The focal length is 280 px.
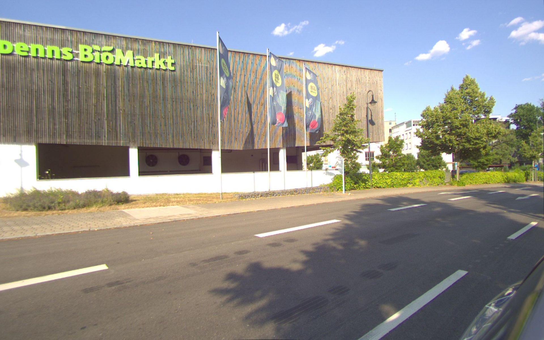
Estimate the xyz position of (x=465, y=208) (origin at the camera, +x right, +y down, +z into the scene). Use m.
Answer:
(7.22, 1.47, 10.31)

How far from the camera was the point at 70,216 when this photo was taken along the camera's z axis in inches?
335

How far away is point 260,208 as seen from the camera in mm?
10158

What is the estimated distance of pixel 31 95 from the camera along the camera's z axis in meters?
13.8

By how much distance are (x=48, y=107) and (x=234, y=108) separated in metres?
9.50

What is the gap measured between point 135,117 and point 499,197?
63.9ft

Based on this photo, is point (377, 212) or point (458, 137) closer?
point (377, 212)

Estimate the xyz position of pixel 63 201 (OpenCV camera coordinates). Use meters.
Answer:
(-7.48, 1.23, 10.26)

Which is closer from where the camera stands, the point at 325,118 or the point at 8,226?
the point at 8,226

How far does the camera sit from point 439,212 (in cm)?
942

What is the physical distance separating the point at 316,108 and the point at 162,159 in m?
11.8

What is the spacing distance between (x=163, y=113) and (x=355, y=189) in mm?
12697

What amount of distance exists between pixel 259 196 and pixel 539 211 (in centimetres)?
1062

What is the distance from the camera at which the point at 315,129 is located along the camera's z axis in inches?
729

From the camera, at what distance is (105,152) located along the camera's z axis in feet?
67.2

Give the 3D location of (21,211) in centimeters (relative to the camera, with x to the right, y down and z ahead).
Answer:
(-815, 142, 927)

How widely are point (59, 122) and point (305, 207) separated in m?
12.9

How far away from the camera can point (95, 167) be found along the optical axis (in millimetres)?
20239

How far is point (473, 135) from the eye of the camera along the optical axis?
21.6m

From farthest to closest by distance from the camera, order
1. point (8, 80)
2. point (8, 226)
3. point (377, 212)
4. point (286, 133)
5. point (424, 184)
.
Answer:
point (424, 184) > point (286, 133) > point (8, 80) > point (377, 212) > point (8, 226)

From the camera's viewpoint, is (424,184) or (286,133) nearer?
(286,133)

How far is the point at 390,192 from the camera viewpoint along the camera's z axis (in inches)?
652

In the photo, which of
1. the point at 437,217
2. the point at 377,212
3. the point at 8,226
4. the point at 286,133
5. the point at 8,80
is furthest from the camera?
the point at 286,133
